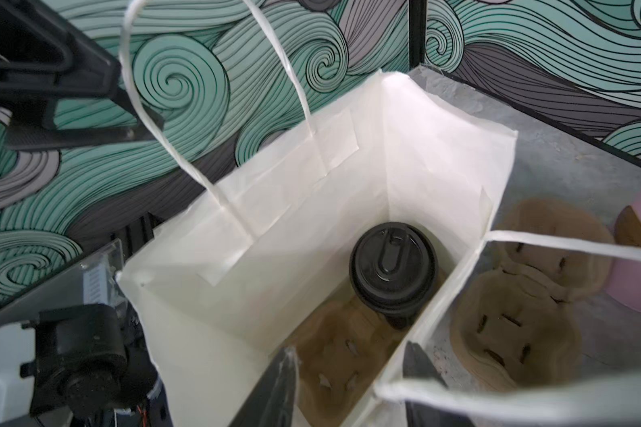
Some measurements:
**Question:** aim check on the bag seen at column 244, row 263, tolerance 50 millimetres
1. No
2. Yes
**Answer:** 1

